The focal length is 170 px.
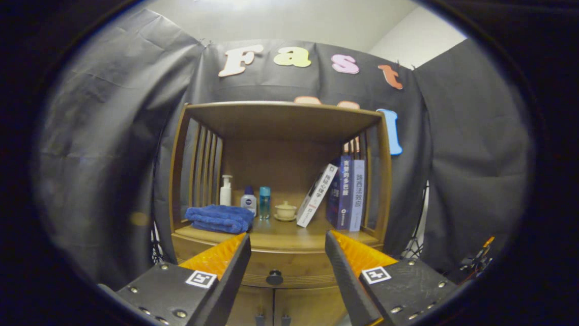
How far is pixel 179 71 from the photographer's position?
0.743m

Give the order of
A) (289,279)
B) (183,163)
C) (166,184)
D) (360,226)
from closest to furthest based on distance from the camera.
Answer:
(289,279), (360,226), (166,184), (183,163)

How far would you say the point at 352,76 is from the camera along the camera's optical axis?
91.7cm

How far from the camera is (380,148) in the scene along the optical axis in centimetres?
40.7

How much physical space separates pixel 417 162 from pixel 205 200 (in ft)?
3.843

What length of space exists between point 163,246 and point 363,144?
3.661 ft

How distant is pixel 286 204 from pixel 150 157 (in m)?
0.742

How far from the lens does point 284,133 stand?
0.626 m

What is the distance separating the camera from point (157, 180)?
0.654 metres

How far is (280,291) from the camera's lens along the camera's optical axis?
0.265 m

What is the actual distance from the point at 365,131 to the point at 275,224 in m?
0.474

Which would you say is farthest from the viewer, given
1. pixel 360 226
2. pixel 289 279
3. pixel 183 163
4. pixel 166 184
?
pixel 183 163

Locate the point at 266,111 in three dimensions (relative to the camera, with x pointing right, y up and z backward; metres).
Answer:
(-0.062, 0.164, -0.437)

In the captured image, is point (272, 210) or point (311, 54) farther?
point (311, 54)

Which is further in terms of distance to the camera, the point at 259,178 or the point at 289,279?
the point at 259,178

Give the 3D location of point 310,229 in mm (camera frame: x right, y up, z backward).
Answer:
(67, -239, -484)

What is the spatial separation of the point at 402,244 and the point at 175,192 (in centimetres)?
128.5

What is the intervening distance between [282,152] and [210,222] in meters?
0.452

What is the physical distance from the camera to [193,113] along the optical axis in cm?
41.6

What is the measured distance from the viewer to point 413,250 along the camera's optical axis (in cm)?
81.7

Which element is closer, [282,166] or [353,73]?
[282,166]

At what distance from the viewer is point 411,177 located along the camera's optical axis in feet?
2.646

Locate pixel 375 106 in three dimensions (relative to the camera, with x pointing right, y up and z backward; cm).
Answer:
(53.1, 40.9, -87.9)
